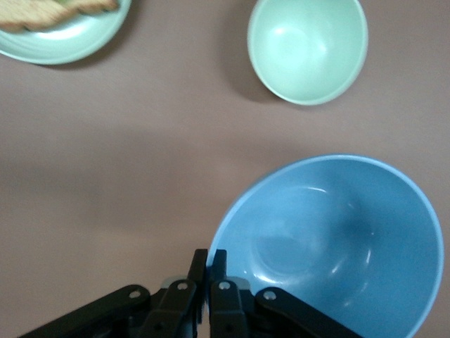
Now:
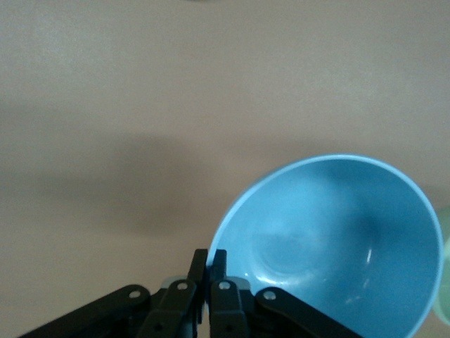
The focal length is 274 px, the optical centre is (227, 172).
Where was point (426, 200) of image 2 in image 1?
moved
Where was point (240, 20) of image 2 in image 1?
[342, 127]
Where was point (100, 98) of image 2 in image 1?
[216, 191]
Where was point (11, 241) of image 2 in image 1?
hidden
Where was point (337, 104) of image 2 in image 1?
hidden
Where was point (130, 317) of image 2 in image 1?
on the gripper
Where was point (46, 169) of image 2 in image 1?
[160, 251]
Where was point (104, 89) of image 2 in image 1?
[221, 184]
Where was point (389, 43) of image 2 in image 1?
out of view
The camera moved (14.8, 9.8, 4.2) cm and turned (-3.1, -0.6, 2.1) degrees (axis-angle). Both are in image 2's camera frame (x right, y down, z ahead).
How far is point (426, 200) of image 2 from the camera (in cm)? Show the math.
Same point in image 1: it moved, so can't triangulate
Depth ≈ 14.9 cm
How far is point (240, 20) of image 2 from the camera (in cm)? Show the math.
Same point in image 1: (342, 127)
Lens distortion: small
Without the rotation = (342, 127) rotated by (3.1, 0.6, -2.1) degrees = (345, 107)
Parallax in x = 345 - 240 = 105 px
Pixels from centre = 345 - 227 = 118 px
Depth = (focal length · move right - pixels from centre · move ahead) / parallax = (274 · 14.8 - 118 · 4.2) / 105 = (4055.2 - 495.6) / 105 = 3559.6 / 105 = 33.9 cm
